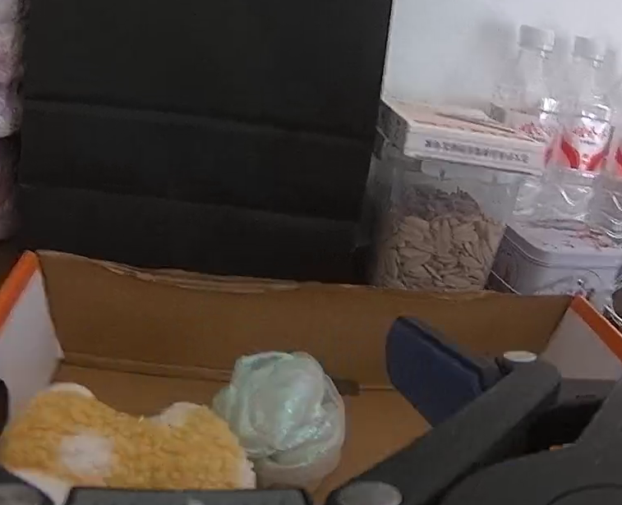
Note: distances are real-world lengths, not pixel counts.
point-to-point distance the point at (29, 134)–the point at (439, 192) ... 0.306m
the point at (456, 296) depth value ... 0.352m
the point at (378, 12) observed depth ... 0.393m
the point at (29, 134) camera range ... 0.403m
